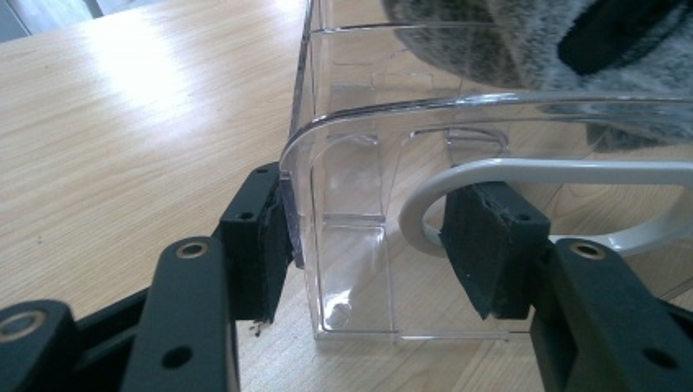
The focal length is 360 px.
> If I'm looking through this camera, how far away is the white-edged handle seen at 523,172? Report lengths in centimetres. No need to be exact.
9 cm from the camera.
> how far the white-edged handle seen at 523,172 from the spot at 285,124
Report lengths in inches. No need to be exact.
The distance is about 9 in.
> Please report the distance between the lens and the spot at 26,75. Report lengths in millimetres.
Maybe 328 mm.
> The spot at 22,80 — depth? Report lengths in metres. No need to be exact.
Depth: 0.32 m.
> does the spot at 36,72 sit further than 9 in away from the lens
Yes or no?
Yes.
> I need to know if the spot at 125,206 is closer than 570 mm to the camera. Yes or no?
Yes.
